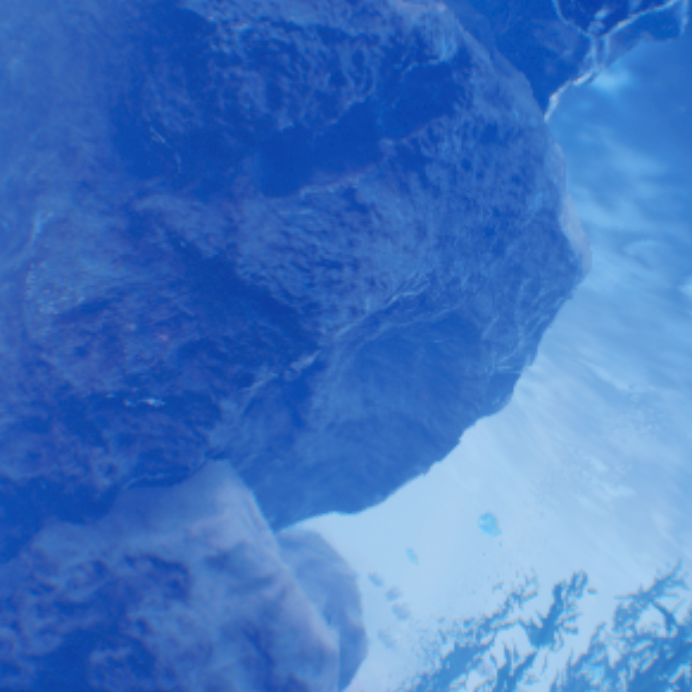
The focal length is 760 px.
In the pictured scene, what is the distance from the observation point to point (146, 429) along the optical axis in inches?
371

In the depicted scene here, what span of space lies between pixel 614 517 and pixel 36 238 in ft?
106

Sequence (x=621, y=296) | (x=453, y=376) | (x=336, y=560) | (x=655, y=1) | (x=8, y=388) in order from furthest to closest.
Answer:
(x=621, y=296), (x=336, y=560), (x=453, y=376), (x=8, y=388), (x=655, y=1)

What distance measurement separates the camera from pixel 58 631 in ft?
29.4

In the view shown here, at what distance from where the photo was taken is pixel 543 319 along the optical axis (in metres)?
12.3

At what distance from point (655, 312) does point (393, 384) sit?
9.51 m

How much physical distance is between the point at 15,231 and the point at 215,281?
259 centimetres

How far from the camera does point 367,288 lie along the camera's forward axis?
9.45m

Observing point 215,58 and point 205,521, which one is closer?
point 215,58

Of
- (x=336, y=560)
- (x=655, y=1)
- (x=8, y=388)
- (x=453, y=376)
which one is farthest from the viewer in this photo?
(x=336, y=560)

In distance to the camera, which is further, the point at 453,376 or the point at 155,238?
the point at 453,376

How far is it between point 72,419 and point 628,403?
19.1 metres

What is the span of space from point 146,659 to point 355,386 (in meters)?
4.57

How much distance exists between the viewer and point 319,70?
9019 mm

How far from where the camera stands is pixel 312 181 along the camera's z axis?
9860mm

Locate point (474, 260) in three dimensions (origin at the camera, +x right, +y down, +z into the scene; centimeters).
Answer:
(192, -126, 1085)

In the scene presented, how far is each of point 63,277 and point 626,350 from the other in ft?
54.3

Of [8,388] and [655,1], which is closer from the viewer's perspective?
[655,1]

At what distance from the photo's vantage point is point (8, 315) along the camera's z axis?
9.43m

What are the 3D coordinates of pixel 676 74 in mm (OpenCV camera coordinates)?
(5615, -4621, 11893)

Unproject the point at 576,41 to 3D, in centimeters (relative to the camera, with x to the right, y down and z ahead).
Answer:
(326, -430, 1010)

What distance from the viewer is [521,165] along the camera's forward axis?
10.4 metres

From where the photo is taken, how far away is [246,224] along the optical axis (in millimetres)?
9096
